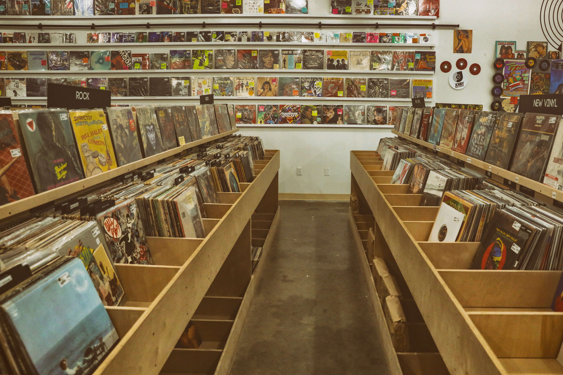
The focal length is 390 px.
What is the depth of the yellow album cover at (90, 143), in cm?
188.9
